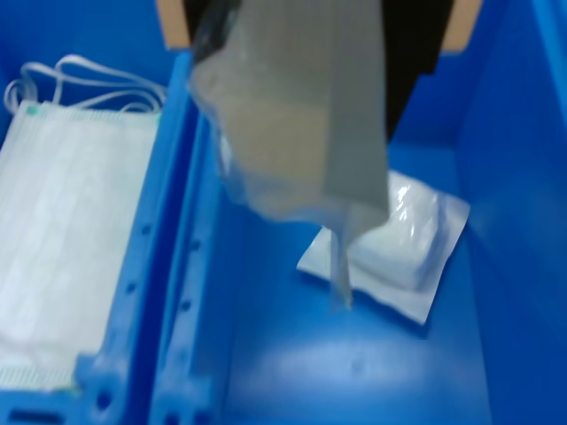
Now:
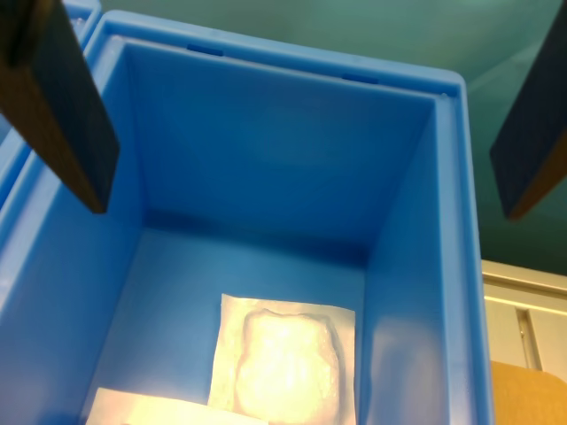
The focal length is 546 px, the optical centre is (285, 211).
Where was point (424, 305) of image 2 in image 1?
[539, 132]
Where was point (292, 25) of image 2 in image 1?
out of view
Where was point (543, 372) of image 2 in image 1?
out of view
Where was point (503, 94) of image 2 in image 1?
out of view
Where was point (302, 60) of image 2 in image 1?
out of view
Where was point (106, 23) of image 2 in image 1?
out of view
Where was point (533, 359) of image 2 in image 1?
out of view
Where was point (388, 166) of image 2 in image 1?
[475, 42]
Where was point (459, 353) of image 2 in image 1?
out of view
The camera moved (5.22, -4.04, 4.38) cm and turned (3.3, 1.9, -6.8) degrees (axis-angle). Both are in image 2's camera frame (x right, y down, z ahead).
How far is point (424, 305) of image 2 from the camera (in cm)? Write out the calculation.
Same point in image 1: (539, 132)
Lens distortion: small
Corrected for the turn = (539, 132) rotated by (-3.3, -1.9, 6.8) degrees = (522, 194)
Parallax in y = 194 - 305 = -111 px
Pixels from centre = 194 - 211 = -17 px
Depth = (focal length * move down - pixels from centre * move ahead) / parallax = (546 * (-4.04) - (-17) * 4.38) / (-111) = (-2205.84 - (-74.46)) / (-111) = -2131.38 / (-111) = 19.2 cm
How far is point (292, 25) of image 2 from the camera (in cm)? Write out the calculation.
Same point in image 1: out of view, so can't triangulate
Depth: about 36.8 cm
